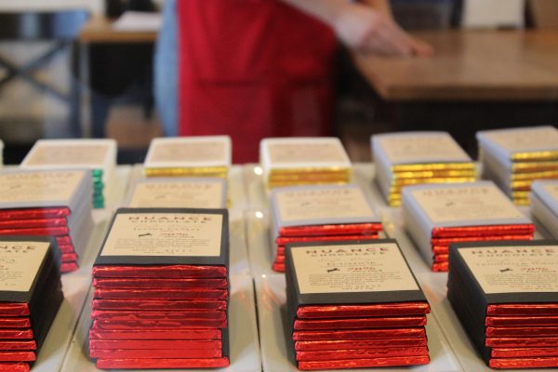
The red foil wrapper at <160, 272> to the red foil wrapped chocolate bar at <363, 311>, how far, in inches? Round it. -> 5
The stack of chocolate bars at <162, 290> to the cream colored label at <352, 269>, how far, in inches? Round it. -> 4
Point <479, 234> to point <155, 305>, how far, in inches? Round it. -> 9
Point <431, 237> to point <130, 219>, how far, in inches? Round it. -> 8
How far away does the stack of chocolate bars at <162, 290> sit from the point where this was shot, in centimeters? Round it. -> 60
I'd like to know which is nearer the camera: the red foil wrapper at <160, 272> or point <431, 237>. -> red foil wrapper at <160, 272>
